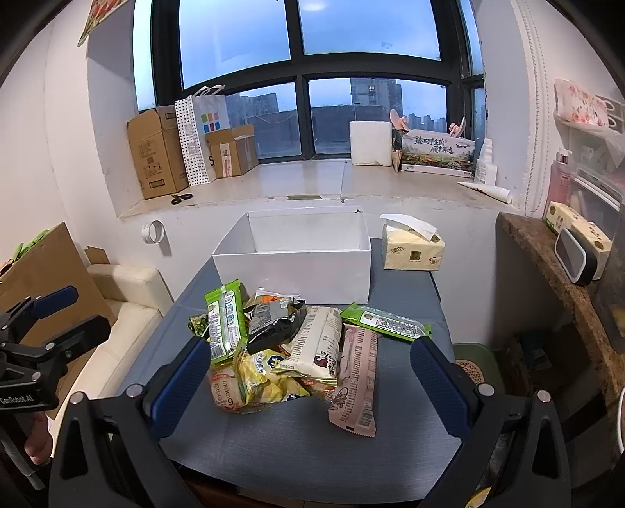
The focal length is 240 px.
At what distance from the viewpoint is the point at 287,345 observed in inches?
12.78

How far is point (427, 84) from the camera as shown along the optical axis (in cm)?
74.6

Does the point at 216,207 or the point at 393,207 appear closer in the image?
the point at 393,207

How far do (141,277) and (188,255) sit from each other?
26.3 cm

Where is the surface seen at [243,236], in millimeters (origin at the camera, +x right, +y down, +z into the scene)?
(-155, -81, 562)

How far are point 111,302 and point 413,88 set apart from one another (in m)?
1.760

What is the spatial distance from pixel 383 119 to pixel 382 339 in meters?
0.993

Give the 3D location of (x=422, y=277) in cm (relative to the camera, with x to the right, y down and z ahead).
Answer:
(25.3, 1.6, 49.0)

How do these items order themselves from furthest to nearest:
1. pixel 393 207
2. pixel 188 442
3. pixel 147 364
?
pixel 393 207 > pixel 147 364 > pixel 188 442

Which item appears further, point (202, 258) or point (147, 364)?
point (202, 258)

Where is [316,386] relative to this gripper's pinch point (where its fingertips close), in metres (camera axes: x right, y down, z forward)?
(0.010, 0.122, 0.172)

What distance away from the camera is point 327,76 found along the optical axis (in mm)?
806

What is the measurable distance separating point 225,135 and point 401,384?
0.986 metres

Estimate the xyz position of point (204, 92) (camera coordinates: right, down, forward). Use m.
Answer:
(-0.442, -0.760, 0.741)

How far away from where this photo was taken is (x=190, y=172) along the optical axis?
34.07 inches

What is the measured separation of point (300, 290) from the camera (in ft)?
1.436

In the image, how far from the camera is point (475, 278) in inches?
25.38

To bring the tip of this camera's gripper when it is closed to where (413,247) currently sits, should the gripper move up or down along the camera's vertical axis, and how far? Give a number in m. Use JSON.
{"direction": "up", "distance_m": 0.084}

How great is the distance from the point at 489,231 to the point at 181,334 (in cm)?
81.9

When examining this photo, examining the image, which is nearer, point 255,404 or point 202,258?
point 255,404

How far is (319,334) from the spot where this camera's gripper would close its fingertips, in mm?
189

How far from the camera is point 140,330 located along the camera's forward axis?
0.774 m

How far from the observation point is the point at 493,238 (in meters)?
0.553

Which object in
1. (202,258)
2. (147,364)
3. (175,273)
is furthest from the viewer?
(175,273)

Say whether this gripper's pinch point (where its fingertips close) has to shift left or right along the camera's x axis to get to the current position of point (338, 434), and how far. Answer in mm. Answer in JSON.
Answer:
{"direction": "right", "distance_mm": 38}

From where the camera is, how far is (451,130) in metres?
0.687

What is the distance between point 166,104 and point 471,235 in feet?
4.903
